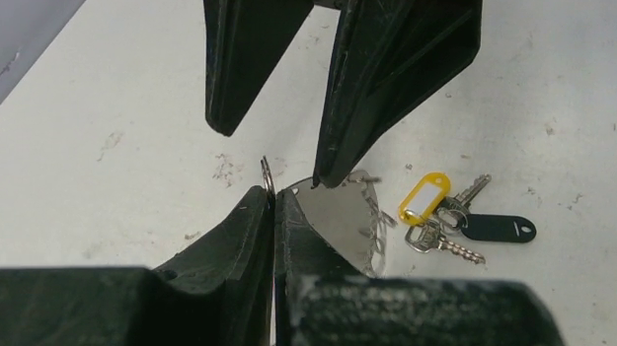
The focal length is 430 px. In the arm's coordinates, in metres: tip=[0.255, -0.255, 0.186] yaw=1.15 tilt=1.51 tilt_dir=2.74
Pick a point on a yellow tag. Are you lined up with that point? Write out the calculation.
Yellow tag: pixel (430, 190)
Going straight down, the gripper lands at: (347, 322)
Error right in the image ≈ 0.069 m
Error up in the image ≈ 0.090 m
Image right, in the arm's axes = (cos(yaw), sin(yaw)) = (cos(1.15), sin(1.15)) = (0.408, 0.913)
Image up, in the arm's axes = (-sin(yaw), cos(yaw)) = (-0.913, 0.408)
Move = error right · image right + error up · image up = 0.069 · (0.408, 0.913) + 0.090 · (-0.913, 0.408) = (-0.054, 0.100) m
New position = tip + move = (0.255, -0.255) + (-0.054, 0.100) = (0.201, -0.155) m
Length of the move = √((-0.054)² + 0.100²) = 0.114 m
Lined up (within 0.02 m)? 0.114 ≥ 0.02, so no
